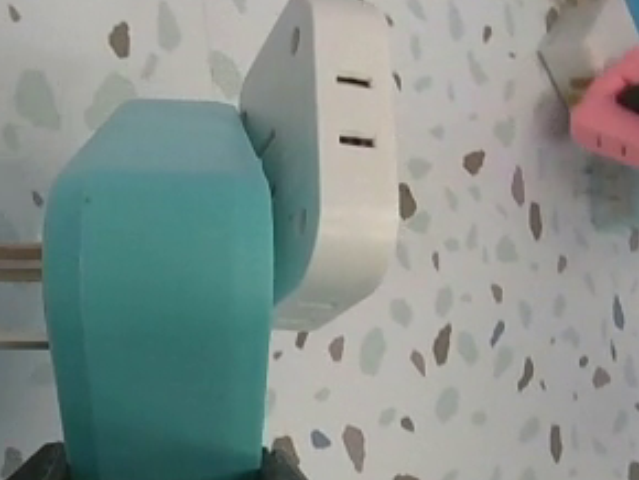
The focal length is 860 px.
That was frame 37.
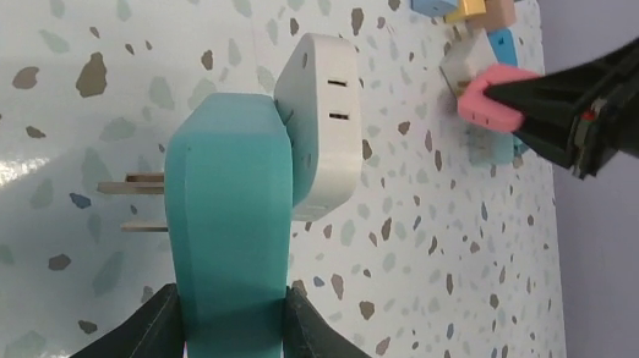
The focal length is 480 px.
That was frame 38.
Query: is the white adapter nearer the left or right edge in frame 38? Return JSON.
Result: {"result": "right"}
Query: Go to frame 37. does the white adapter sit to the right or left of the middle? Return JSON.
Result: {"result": "right"}
